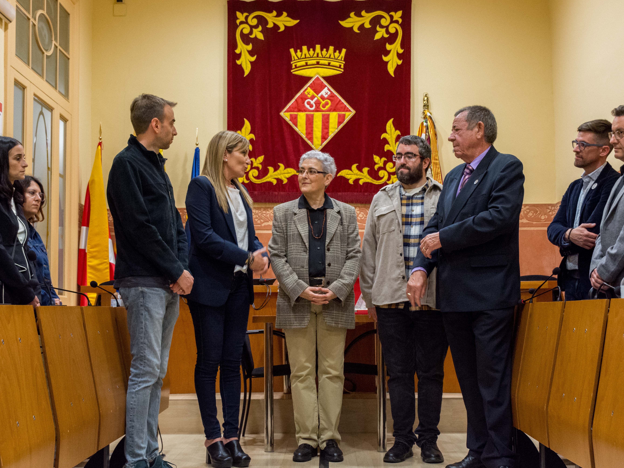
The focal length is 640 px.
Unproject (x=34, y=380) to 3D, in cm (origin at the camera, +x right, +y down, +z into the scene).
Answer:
(-79, 42, 183)

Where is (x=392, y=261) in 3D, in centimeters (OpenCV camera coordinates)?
(39, 13, 312)

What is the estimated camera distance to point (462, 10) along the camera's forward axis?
613 centimetres

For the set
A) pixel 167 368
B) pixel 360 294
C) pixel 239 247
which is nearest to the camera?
pixel 239 247

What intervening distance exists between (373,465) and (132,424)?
1.14 meters

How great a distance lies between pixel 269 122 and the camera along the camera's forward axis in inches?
238

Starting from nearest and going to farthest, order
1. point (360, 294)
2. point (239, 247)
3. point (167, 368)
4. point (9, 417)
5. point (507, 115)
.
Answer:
1. point (9, 417)
2. point (239, 247)
3. point (167, 368)
4. point (360, 294)
5. point (507, 115)

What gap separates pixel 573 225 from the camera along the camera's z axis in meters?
3.39

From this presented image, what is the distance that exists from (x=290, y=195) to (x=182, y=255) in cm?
330

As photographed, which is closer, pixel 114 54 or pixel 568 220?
pixel 568 220

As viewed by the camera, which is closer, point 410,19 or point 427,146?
point 427,146

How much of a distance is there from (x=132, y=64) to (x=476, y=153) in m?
4.19

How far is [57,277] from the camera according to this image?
5.34 metres

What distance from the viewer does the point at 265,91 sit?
605cm

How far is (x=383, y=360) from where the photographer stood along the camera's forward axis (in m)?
3.34

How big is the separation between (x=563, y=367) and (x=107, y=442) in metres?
1.65

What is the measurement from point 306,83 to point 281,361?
2.95 m

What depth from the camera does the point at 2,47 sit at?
4.41 metres

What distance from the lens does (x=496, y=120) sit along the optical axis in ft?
18.9

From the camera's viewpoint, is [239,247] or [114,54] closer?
[239,247]

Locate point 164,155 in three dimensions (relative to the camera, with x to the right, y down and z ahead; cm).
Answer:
(-140, -74, 610)

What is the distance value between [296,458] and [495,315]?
1155mm

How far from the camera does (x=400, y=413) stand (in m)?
3.04
